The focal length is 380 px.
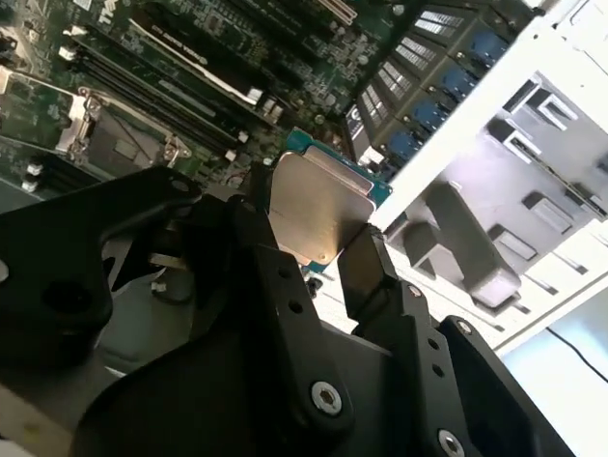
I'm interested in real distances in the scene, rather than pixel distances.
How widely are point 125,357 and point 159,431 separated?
0.281 m

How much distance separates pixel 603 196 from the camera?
38.0cm

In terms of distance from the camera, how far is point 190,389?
62mm

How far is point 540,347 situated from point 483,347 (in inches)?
20.71

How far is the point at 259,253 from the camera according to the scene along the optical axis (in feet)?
0.307

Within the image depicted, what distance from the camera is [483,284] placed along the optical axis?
0.266 metres

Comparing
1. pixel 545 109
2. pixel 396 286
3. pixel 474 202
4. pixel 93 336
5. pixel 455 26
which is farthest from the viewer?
pixel 474 202

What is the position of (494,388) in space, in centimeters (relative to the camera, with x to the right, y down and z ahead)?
(4.7, 4.0, 9.4)

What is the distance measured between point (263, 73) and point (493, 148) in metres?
0.222

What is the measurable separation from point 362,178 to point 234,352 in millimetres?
87

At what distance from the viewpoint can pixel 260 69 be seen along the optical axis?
0.304m

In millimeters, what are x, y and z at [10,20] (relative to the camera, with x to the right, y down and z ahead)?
(-226, -160, 288)

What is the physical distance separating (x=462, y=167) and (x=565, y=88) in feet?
0.350

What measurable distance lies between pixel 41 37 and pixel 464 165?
37.9 cm

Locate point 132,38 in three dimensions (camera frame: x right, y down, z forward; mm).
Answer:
(-134, -148, 293)

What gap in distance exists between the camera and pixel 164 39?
23.0cm

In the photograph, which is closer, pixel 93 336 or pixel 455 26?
pixel 93 336

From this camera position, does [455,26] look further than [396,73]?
No

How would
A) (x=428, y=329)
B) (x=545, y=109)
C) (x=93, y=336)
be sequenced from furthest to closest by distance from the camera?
(x=545, y=109)
(x=428, y=329)
(x=93, y=336)

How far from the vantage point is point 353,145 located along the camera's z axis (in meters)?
0.260

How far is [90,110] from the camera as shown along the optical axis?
1.049 feet

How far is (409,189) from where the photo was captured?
0.193m
